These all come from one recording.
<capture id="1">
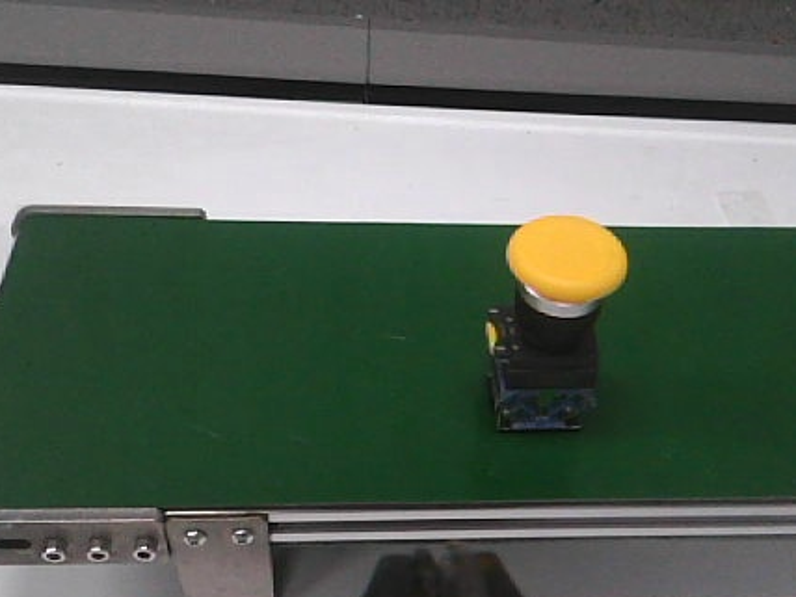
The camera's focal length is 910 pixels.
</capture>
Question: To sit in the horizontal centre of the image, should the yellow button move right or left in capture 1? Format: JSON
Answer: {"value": "left"}

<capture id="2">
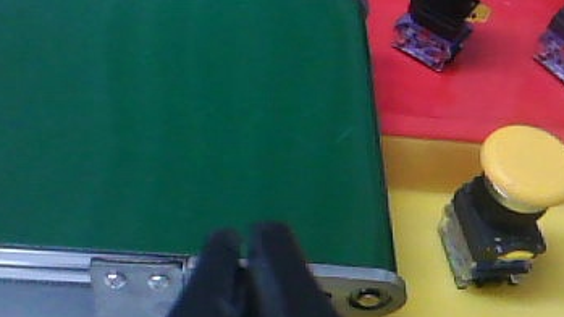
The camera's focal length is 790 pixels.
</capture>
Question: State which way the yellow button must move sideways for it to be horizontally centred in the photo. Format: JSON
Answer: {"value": "left"}

